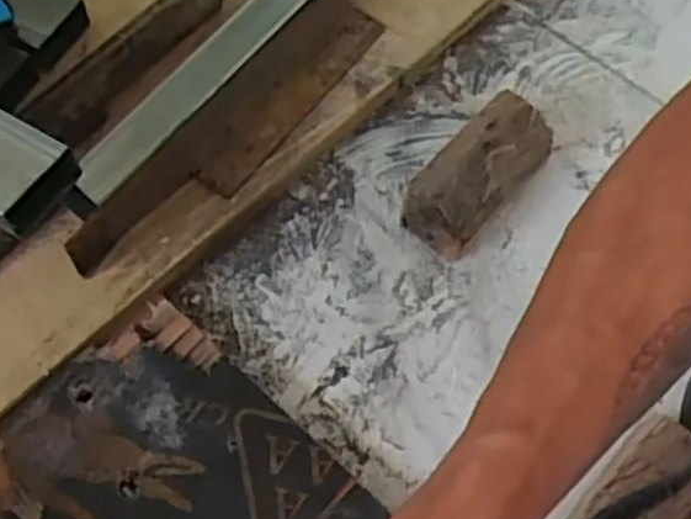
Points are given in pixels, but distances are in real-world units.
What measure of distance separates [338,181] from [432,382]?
15.2cm

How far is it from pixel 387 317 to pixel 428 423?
0.07 metres

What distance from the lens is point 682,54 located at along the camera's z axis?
1.958 ft

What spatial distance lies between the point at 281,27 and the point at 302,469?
0.911 ft

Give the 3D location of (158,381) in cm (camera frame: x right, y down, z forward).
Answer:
(-10.5, 6.8, 44.8)

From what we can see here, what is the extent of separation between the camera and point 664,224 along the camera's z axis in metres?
0.28

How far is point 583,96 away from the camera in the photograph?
0.57 m

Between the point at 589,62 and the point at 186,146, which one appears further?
the point at 589,62

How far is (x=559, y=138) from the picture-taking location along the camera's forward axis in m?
0.56

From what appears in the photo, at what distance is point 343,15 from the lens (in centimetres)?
56.5

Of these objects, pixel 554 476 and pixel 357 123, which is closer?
pixel 554 476

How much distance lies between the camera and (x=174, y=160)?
491 mm

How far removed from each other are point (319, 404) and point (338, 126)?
0.622 ft

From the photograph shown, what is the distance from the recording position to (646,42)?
0.60m

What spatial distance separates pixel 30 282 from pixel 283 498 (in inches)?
7.66

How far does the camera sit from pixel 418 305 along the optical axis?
0.49 m

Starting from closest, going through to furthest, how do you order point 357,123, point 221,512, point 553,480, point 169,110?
point 553,480 < point 221,512 < point 169,110 < point 357,123

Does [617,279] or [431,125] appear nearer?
[617,279]

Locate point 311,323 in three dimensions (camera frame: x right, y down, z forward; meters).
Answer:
(-0.021, 0.039, 0.485)

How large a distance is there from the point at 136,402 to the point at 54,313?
7.2 centimetres

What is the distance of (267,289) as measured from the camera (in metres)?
0.49

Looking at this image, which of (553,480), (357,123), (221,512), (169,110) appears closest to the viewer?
(553,480)

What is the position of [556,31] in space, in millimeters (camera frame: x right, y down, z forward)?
(159, -172, 606)
